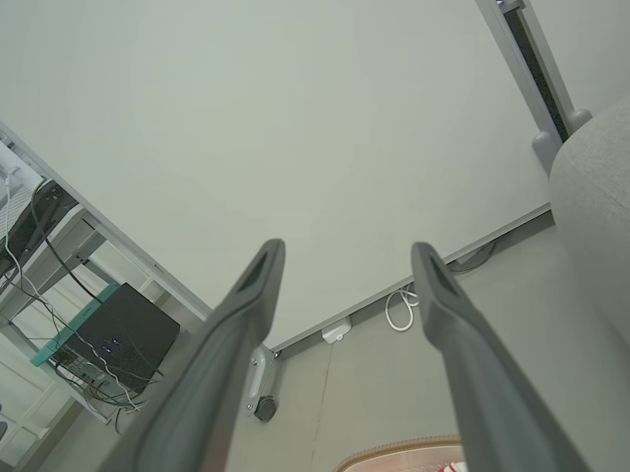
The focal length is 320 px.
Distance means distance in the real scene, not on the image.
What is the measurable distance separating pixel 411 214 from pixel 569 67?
1.388ft

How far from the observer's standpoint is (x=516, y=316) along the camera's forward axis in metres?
0.628

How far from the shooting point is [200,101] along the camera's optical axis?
0.698 meters

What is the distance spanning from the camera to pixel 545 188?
2.207 ft

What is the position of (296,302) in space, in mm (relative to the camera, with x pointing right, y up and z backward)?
(-52, -194, -949)

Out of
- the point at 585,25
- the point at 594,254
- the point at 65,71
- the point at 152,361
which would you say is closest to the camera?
the point at 594,254

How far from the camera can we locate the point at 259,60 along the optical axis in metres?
0.637

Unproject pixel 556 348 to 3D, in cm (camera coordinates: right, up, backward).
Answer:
(43.3, -20.3, -52.7)

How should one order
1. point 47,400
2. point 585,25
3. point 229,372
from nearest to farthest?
point 229,372 → point 585,25 → point 47,400

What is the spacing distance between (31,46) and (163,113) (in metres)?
0.292

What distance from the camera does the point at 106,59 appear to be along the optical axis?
0.682m

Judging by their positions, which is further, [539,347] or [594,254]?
[539,347]

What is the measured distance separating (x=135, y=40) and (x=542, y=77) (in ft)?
2.630

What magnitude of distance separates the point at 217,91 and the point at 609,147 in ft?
2.197

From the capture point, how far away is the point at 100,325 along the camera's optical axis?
1.826 meters

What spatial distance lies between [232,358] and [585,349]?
65.4 centimetres

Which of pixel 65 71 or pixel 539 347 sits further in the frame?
pixel 65 71

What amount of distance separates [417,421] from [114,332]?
5.982 ft

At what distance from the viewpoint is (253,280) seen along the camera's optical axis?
94 millimetres

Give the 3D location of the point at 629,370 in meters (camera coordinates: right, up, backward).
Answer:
(0.475, -0.206, -0.424)

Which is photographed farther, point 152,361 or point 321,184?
point 152,361

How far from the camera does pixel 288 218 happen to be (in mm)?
810

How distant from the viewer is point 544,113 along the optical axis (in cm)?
59.9
